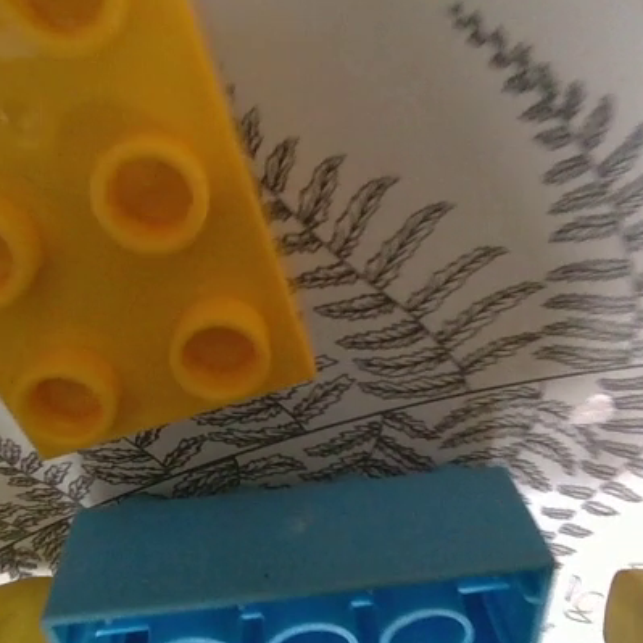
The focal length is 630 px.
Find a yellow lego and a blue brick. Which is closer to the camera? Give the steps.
Yellow lego: pixel (34, 132), depth ≈ 5.1 cm
Blue brick: pixel (356, 600), depth ≈ 8.4 cm
Comparison: 5.1 < 8.4
Answer: yellow lego
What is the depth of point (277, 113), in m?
0.071
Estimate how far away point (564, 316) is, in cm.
8.8
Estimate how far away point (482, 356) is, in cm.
9.0
